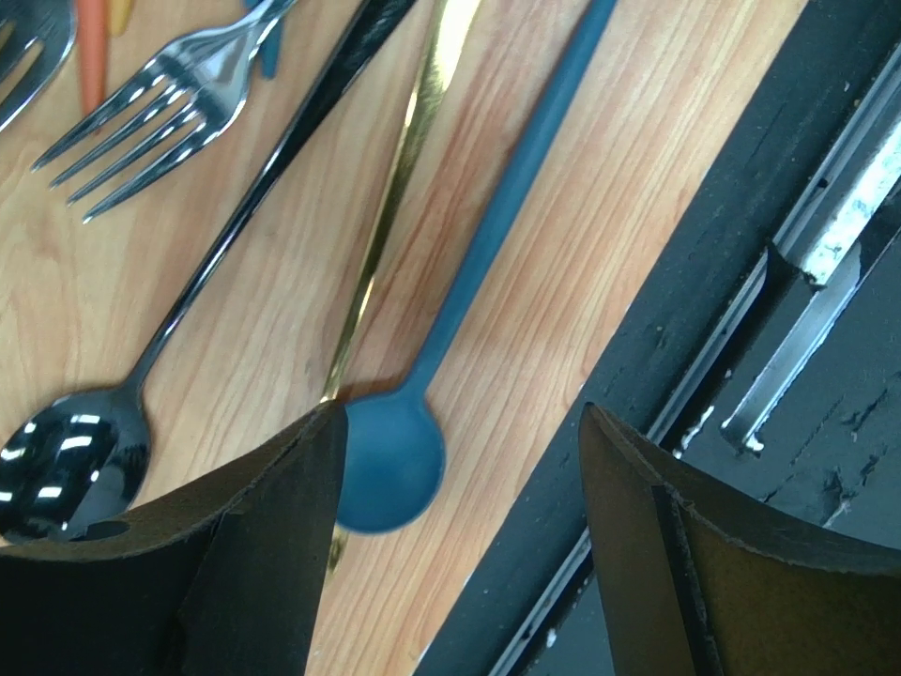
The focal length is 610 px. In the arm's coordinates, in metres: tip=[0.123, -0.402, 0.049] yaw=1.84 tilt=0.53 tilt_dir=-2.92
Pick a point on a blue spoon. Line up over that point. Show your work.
Blue spoon: at (396, 439)
Spot straight below the gripper: (460, 361)
Offset right in the image ≈ -0.019 m
Offset up in the image ≈ -0.022 m
Image right, in the arm's axes = (cos(yaw), sin(yaw)) = (cos(1.84), sin(1.84)) = (-0.266, 0.964)
Image up, in the arm's axes = (-sin(yaw), cos(yaw)) = (-0.964, -0.266)
Move = offset right × image right + offset up × image up = -0.019 × (-0.266, 0.964) + (-0.022) × (-0.964, -0.266) = (0.026, -0.012) m
Goal = tip + move = (0.123, -0.402) + (0.026, -0.012) = (0.149, -0.414) m
Distance to move = √(0.026² + (-0.012)²) = 0.029 m
Lined up to begin with (within 0.02 m)? 0.029 ≥ 0.02, so no
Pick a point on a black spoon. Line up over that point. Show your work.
Black spoon: at (70, 466)
Spot straight below the gripper: (460, 361)
Offset right in the image ≈ -0.112 m
Offset up in the image ≈ -0.024 m
Image right, in the arm's axes = (cos(yaw), sin(yaw)) = (cos(1.84), sin(1.84)) = (-0.266, 0.964)
Image up, in the arm's axes = (-sin(yaw), cos(yaw)) = (-0.964, -0.266)
Move = offset right × image right + offset up × image up = -0.112 × (-0.266, 0.964) + (-0.024) × (-0.964, -0.266) = (0.053, -0.102) m
Goal = tip + move = (0.123, -0.402) + (0.053, -0.102) = (0.176, -0.504) m
Distance to move = √(0.053² + (-0.102)²) = 0.115 m
Lined up to begin with (within 0.02 m)? 0.115 ≥ 0.02, so no
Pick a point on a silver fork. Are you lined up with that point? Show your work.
Silver fork: at (200, 64)
Spot straight below the gripper: (460, 361)
Offset right in the image ≈ -0.065 m
Offset up in the image ≈ 0.083 m
Image right, in the arm's axes = (cos(yaw), sin(yaw)) = (cos(1.84), sin(1.84)) = (-0.266, 0.964)
Image up, in the arm's axes = (-sin(yaw), cos(yaw)) = (-0.964, -0.266)
Move = offset right × image right + offset up × image up = -0.065 × (-0.266, 0.964) + 0.083 × (-0.964, -0.266) = (-0.063, -0.085) m
Goal = tip + move = (0.123, -0.402) + (-0.063, -0.085) = (0.060, -0.487) m
Distance to move = √((-0.063)² + (-0.085)²) = 0.106 m
Lined up (within 0.02 m)? 0.106 ≥ 0.02, so no
